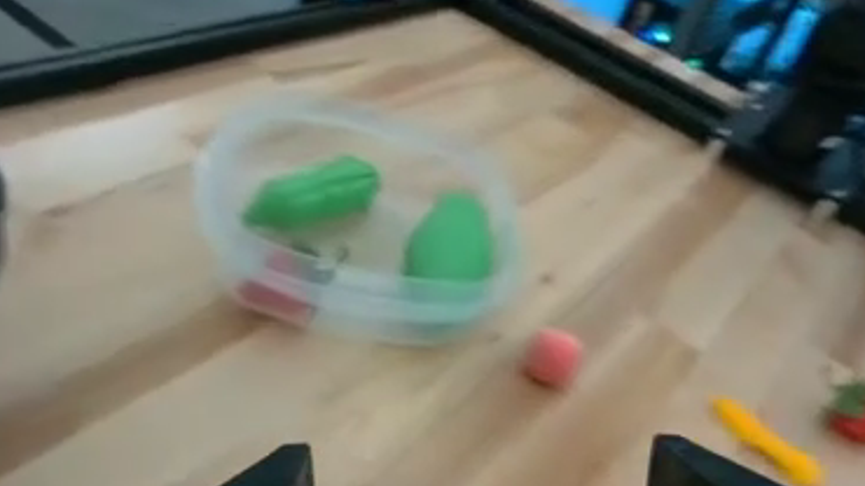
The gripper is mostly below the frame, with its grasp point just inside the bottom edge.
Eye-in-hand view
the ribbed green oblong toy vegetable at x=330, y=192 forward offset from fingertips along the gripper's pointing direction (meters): 0.333
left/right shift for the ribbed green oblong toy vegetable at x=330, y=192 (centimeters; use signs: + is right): -5.4
